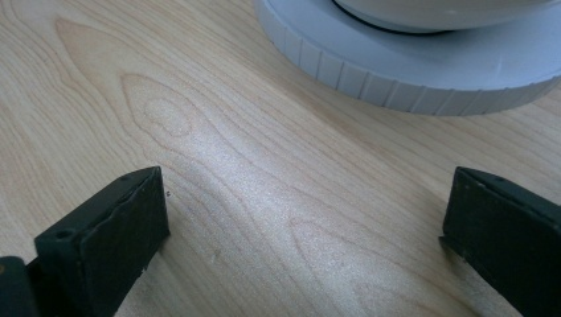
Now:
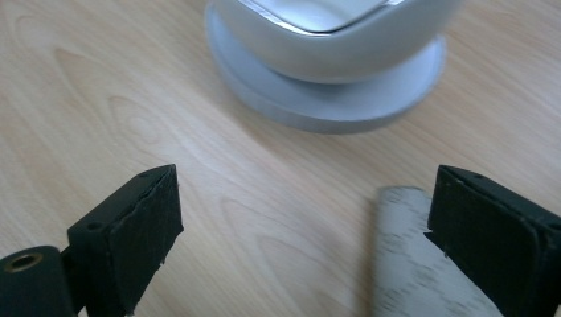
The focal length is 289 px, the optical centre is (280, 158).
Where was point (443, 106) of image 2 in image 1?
out of view
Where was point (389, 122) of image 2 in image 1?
[539, 94]
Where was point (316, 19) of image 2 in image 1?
out of view
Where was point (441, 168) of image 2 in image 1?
on the gripper
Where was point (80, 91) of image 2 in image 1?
[83, 69]
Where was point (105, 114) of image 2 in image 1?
[115, 97]
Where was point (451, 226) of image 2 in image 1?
on the gripper
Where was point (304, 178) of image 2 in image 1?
[418, 184]
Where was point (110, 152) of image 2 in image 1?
[120, 150]
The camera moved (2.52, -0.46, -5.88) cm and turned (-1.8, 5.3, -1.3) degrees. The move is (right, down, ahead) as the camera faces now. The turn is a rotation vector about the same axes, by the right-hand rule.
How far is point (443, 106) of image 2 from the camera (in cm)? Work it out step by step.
In image 1: out of view, so can't triangulate
Depth ≈ 19.8 cm
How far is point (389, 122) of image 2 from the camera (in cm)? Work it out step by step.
In image 1: (539, 94)
Lens distortion: small
Without the rotation = (539, 94) rotated by (1.8, -5.3, 1.3) degrees = (497, 95)
Disparity in x = 497 - 389 = 108 px
Pixels from centre = 497 - 280 = 217 px
Depth = (focal length · move right - pixels from centre · move ahead) / disparity = (289 · 2.52 - 217 · (-5.88)) / 108 = (728.28 - (-1275.96)) / 108 = 2004.24 / 108 = 18.6 cm
